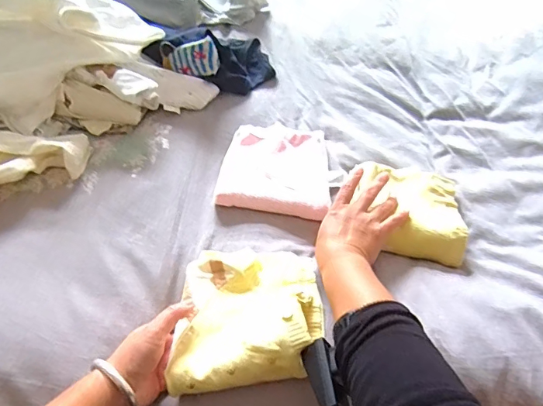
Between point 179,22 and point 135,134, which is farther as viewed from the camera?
point 179,22

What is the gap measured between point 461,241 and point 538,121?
30.1 cm

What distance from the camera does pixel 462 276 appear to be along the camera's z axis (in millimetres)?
533

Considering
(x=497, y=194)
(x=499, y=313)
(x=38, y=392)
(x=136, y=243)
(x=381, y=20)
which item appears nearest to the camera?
(x=38, y=392)

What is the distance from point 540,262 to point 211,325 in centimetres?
40.8

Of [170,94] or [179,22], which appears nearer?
[170,94]

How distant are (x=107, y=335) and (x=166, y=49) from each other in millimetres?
434

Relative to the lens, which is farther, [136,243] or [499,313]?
[136,243]

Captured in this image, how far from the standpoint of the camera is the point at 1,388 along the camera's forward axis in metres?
0.427

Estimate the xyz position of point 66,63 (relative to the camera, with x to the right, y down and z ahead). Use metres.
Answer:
(-0.294, -0.199, 0.635)

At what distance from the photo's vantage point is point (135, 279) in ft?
1.696

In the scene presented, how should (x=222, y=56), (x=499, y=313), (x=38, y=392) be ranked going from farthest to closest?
(x=222, y=56) → (x=499, y=313) → (x=38, y=392)

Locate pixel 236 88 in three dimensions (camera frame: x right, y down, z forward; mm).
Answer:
(-58, -190, 734)

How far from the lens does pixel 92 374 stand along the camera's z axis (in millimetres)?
399

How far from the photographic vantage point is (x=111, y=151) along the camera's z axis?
0.633 metres

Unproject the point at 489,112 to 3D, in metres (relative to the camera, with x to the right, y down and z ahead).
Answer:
(0.362, -0.150, 0.737)

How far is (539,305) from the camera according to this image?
0.501 m

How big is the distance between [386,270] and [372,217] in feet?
0.214

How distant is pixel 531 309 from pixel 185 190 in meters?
0.445

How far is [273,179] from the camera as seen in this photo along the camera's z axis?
60.1 cm

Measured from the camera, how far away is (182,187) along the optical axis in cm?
60.4

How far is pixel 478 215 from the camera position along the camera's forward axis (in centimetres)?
61.7

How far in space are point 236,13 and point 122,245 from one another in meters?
0.529
